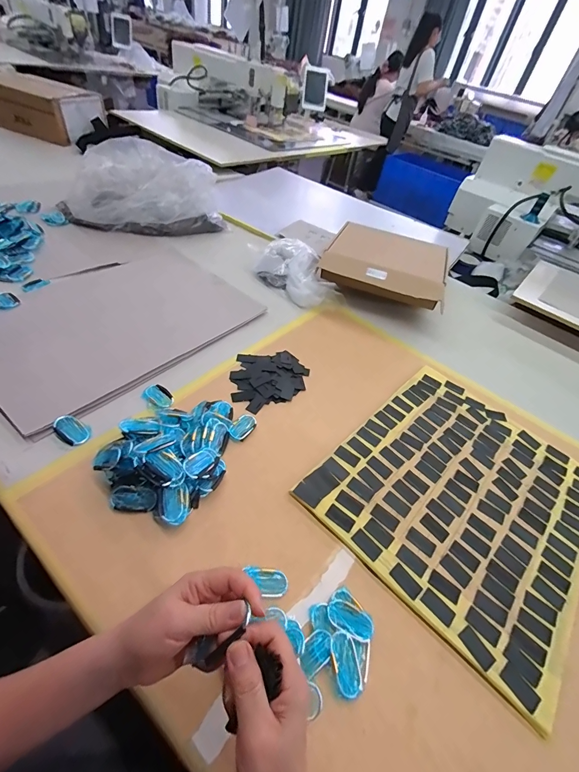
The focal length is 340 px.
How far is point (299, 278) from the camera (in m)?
0.896
